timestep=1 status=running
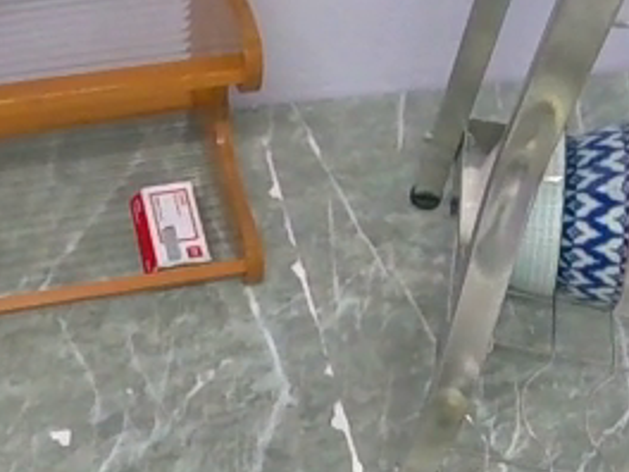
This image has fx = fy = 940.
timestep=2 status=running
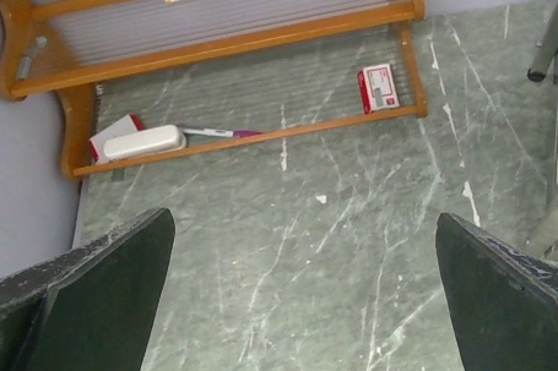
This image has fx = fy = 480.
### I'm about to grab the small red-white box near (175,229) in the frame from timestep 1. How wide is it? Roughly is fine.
46 mm

